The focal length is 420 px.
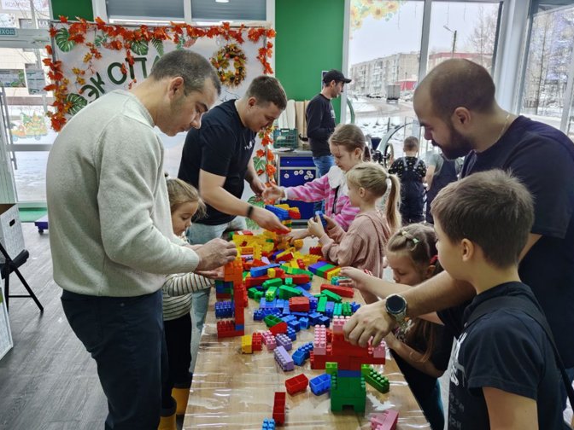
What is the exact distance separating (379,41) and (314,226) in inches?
188

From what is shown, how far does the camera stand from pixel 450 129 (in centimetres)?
133

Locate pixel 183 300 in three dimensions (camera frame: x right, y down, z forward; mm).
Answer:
(-488, 404, 2010)

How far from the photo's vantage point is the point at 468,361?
92 cm

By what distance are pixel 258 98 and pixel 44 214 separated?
17.4 feet

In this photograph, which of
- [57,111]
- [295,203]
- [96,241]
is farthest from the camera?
[295,203]

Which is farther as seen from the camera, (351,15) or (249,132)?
(351,15)

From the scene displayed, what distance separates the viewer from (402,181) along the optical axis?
14.8ft

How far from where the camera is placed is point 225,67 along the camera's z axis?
4.79 meters

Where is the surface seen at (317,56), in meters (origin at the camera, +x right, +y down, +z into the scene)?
(0.44, -2.27, 6.07)

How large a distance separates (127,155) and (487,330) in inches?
41.6

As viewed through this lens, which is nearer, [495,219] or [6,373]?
[495,219]

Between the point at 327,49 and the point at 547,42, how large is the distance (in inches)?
116

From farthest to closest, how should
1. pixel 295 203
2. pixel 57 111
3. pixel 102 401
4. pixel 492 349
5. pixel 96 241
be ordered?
pixel 295 203 > pixel 57 111 > pixel 102 401 > pixel 96 241 > pixel 492 349

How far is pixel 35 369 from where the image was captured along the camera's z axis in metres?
2.82

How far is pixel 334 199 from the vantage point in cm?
297

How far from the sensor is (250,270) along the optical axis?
6.87 ft

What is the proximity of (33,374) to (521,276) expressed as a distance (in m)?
2.91

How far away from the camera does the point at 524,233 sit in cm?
100

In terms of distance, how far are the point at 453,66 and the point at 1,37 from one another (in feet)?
21.5

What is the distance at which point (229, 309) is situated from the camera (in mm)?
1709

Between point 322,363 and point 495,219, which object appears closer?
point 495,219

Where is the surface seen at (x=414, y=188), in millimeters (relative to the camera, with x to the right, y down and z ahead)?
(1359, -277, 4486)
